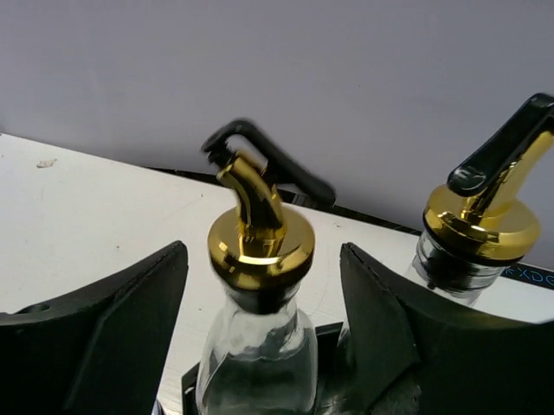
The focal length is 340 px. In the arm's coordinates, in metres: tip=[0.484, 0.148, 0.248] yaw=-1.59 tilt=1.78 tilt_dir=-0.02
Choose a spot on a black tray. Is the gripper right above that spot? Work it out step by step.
Black tray: pixel (327, 333)
Spot straight below the gripper: below the image
Gap right in the image ≈ 0.055 m
Gap up in the image ≈ 0.053 m
Image right, in the arm's axes = (cos(yaw), sin(yaw)) = (cos(-1.59), sin(-1.59)) = (-0.019, -1.000)
Image up, in the arm's axes = (-sin(yaw), cos(yaw)) = (1.000, -0.019)
Move = gap right · image right + gap up · image up = 0.055 · (-0.019, -1.000) + 0.053 · (1.000, -0.019) = (0.052, -0.056) m
Goal = tip + move = (0.484, 0.148) + (0.052, -0.056) = (0.536, 0.092) m
Length of the move = √(0.052² + (-0.056)²) = 0.076 m
Lined up (within 0.02 m)? 0.076 ≥ 0.02, so no
